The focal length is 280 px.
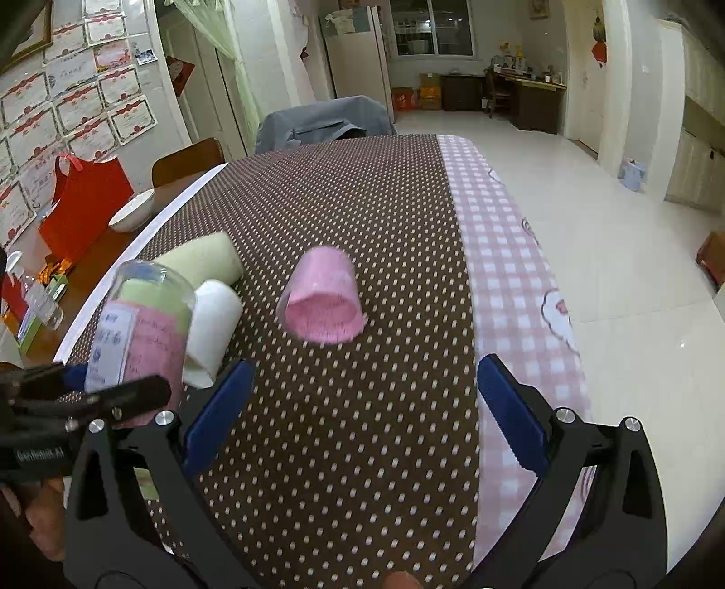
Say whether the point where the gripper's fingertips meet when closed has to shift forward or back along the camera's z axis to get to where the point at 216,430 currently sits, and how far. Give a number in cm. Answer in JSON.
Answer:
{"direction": "back", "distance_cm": 5.6}

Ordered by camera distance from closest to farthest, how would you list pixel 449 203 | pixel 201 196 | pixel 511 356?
1. pixel 511 356
2. pixel 449 203
3. pixel 201 196

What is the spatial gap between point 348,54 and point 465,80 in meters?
1.871

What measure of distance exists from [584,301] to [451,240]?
1216 millimetres

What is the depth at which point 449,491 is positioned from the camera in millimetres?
136

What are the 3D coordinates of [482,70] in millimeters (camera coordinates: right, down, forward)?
(1950, -3442, 3348)

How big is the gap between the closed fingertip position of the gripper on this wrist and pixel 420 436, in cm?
8.9

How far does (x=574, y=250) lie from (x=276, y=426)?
169.7 cm

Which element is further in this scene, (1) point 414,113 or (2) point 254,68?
(1) point 414,113

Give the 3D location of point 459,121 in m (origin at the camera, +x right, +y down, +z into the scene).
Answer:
(1.283, -2.136, 3.184)

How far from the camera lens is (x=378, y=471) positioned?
15.6cm

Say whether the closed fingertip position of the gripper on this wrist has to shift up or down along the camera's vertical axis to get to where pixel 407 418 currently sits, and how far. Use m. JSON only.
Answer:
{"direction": "down", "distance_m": 0.062}

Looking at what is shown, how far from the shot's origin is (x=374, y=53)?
264.1 cm

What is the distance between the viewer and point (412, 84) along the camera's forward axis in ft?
12.423

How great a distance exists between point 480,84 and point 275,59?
324.6 centimetres

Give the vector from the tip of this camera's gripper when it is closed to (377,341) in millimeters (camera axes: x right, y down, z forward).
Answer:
(10, 15, 104)

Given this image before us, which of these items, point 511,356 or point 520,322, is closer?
point 511,356

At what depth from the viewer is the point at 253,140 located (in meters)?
2.103

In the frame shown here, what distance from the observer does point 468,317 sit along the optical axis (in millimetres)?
228

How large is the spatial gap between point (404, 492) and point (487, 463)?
2.30 inches

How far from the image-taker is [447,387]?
7.49 inches

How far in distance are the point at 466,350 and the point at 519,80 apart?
3868mm

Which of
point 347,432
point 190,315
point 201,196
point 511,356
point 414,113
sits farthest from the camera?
point 414,113

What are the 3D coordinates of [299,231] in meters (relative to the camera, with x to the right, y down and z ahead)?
(-0.088, -0.066, 0.372)

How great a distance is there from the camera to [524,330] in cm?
21.5

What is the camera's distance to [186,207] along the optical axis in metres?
0.545
